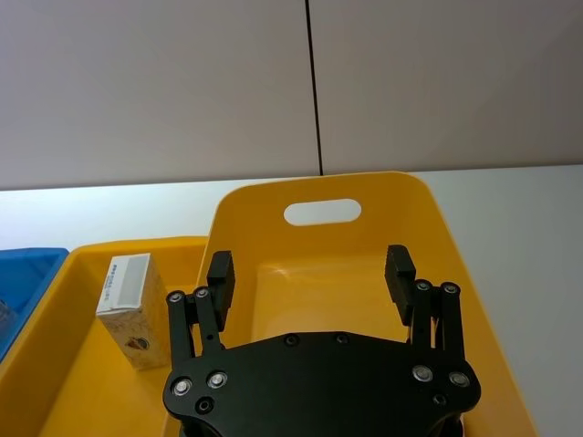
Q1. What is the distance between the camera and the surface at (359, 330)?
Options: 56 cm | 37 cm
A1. 37 cm

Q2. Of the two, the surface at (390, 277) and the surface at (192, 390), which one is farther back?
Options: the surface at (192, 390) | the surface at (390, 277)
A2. the surface at (390, 277)

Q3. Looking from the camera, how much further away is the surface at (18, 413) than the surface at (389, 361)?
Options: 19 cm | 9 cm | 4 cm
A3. 19 cm

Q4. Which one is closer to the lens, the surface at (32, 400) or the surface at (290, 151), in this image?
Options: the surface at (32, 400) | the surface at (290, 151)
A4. the surface at (32, 400)

